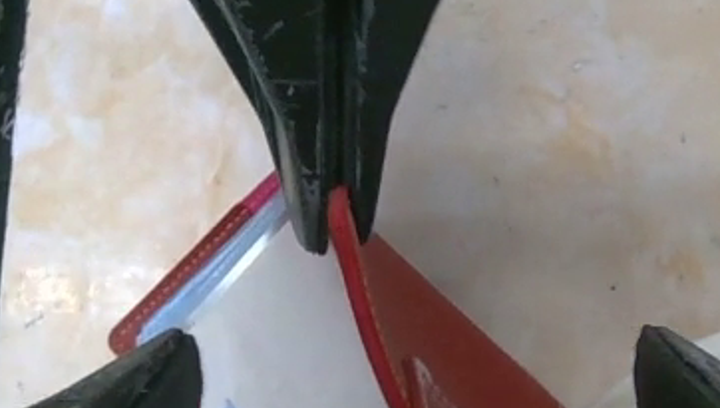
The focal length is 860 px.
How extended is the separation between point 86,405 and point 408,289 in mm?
102

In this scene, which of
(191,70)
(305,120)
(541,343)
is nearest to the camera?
(305,120)

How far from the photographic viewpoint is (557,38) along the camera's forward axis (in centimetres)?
27.4

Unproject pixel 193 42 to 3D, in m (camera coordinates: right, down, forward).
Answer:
(-0.052, -0.051, 0.281)

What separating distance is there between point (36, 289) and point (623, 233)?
7.05 inches

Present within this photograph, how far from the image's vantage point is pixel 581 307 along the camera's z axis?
0.838ft

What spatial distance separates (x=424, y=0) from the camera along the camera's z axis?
13.8 centimetres

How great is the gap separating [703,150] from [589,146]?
0.118 feet

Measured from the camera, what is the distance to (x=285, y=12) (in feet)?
0.432

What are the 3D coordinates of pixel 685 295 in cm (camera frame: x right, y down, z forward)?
(10.0, 2.8, 25.4)

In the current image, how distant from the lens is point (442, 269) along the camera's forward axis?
0.261 m

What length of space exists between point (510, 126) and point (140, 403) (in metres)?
0.177

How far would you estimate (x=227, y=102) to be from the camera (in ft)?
0.907

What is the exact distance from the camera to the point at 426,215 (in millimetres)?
264

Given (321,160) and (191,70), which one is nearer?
(321,160)

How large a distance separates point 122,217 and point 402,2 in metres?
0.160

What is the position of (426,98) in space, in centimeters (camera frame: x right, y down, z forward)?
(2.2, -3.3, 27.2)

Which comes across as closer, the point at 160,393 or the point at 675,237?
the point at 160,393

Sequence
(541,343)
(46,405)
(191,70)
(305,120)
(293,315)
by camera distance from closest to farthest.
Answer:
(46,405)
(305,120)
(293,315)
(541,343)
(191,70)

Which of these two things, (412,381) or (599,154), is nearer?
(412,381)

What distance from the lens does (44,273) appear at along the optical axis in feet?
0.883

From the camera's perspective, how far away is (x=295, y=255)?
21.1cm
